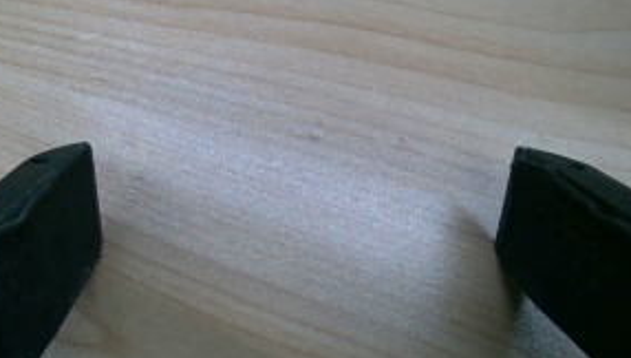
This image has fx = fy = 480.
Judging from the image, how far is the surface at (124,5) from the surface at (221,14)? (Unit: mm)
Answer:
Just about 27 millimeters.
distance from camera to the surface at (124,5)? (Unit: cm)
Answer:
It's about 12.2 centimeters away.
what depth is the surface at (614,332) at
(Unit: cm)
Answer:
Approximately 6.9 centimeters.
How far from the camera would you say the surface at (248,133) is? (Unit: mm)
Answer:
110 millimeters from the camera.
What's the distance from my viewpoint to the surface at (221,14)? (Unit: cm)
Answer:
12.4 centimeters, roughly.
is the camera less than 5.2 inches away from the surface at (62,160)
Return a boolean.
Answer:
true
